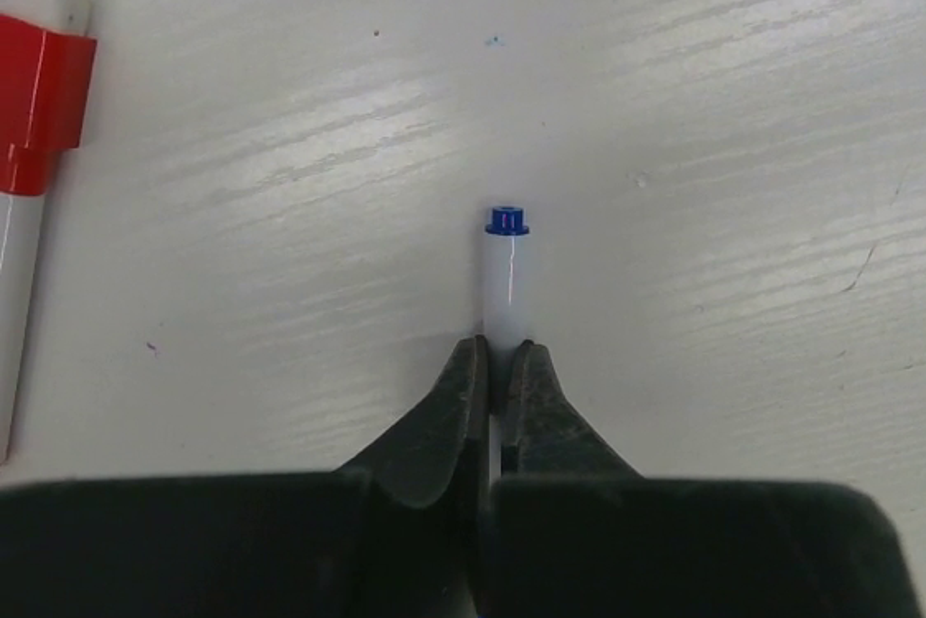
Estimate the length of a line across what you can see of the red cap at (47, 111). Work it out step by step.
Real span ≈ 3.1 cm
Edges: (47, 32), (47, 188)
Span in the image = 188 - 32 = 156 px
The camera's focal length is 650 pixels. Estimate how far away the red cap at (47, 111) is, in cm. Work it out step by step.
Depth = focal length · real span / span in the image = 650 · 3.1 / 156 = 12.9 cm
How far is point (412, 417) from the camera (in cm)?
9.6
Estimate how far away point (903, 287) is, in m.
0.152
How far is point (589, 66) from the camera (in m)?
0.134
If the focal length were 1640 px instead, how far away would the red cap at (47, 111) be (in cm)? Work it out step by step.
Depth = focal length · real span / span in the image = 1640 · 3.1 / 156 = 32.6 cm
